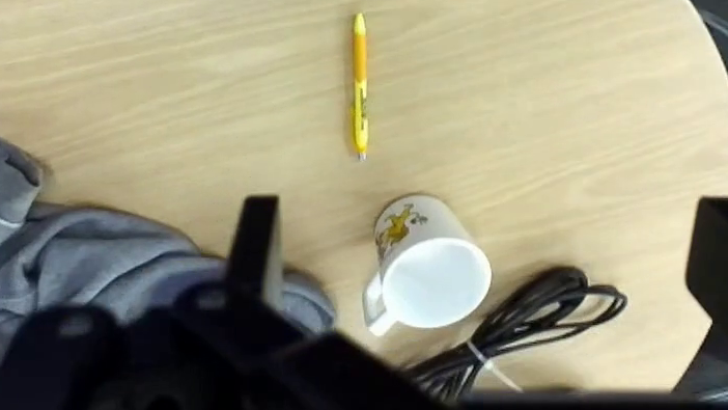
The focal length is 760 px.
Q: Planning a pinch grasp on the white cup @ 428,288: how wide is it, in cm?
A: Probably around 9.0 centimetres.
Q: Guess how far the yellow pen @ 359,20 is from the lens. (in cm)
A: Looks like 61.2 centimetres.
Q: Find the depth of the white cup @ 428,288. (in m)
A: Maybe 0.665 metres.
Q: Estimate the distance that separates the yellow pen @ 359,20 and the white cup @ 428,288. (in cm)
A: That's roughly 24.0 centimetres.
